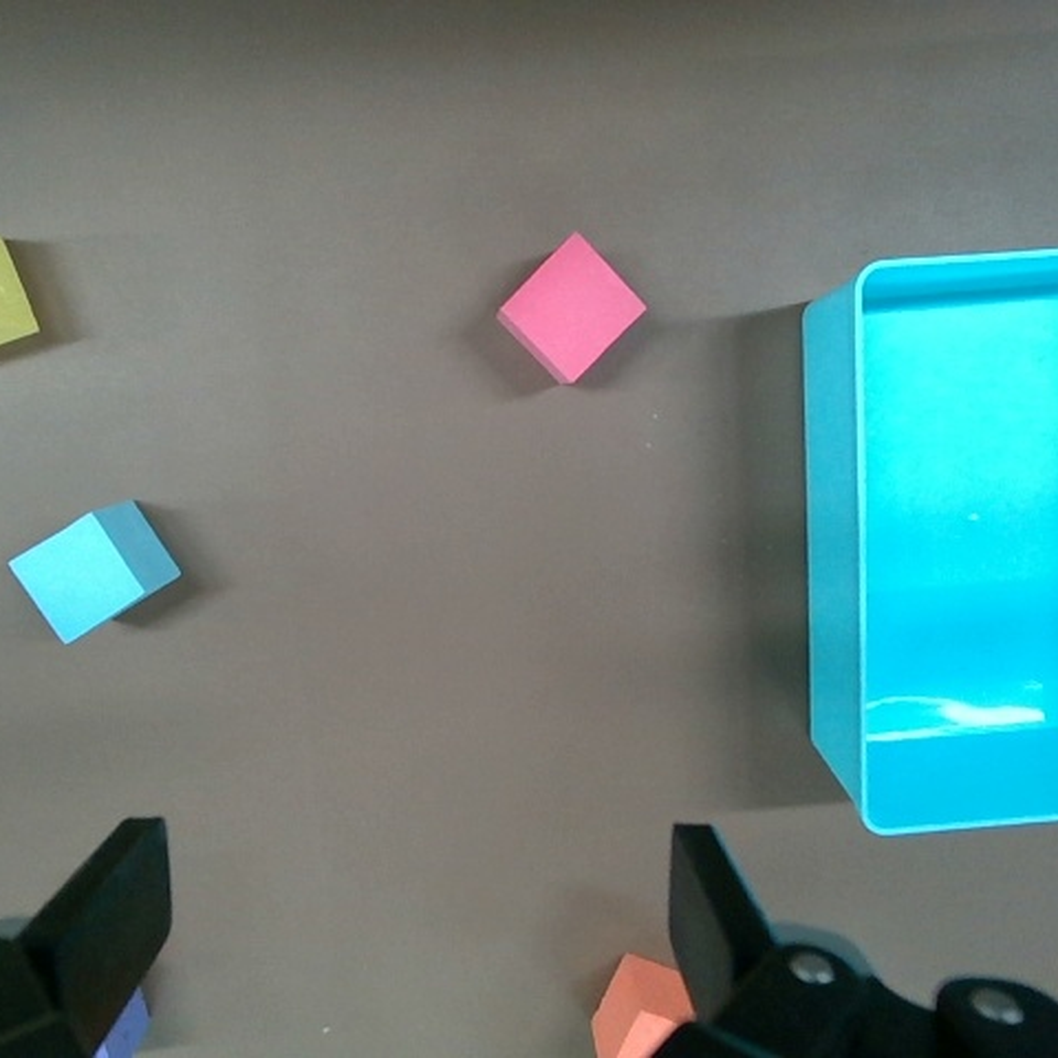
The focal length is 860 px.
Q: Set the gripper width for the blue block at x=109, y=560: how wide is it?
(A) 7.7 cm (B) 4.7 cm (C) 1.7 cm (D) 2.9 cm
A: (A)
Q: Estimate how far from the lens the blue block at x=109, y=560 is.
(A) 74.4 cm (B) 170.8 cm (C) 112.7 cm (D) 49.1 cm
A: (D)
